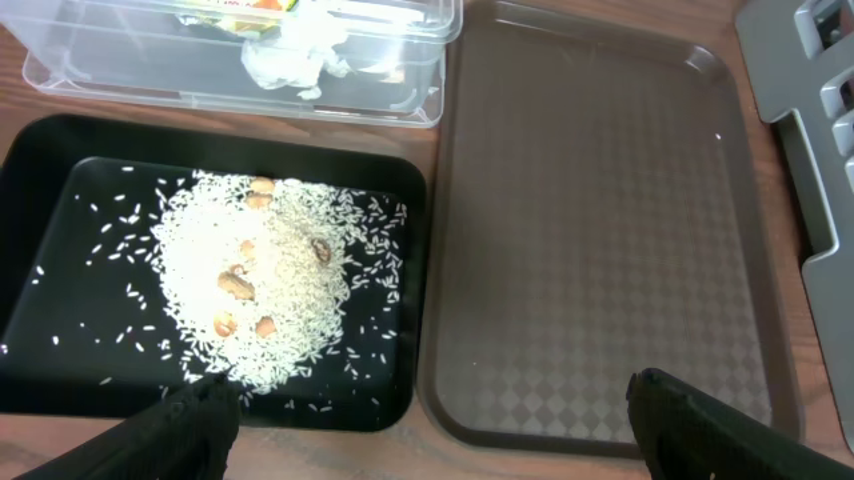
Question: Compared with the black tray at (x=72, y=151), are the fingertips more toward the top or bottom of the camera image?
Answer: Bottom

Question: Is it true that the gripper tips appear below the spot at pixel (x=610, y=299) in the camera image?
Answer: Yep

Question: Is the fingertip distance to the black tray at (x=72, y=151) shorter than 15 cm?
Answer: Nope

